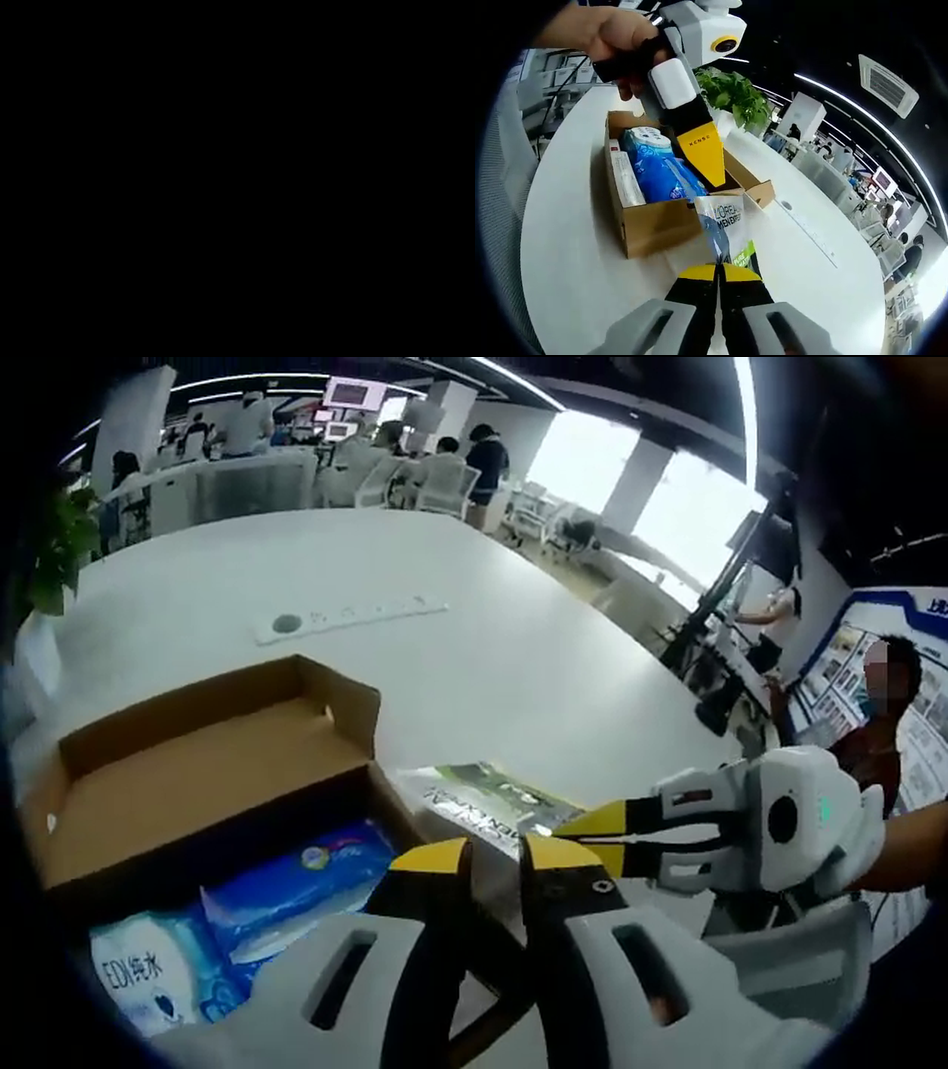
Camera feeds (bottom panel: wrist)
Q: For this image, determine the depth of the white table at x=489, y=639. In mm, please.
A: 462
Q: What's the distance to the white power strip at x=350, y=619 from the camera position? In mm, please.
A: 380
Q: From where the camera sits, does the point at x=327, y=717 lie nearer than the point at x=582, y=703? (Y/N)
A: Y.
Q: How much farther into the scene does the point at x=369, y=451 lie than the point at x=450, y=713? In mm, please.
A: 1272
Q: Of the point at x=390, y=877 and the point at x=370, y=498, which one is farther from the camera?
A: point at x=370, y=498
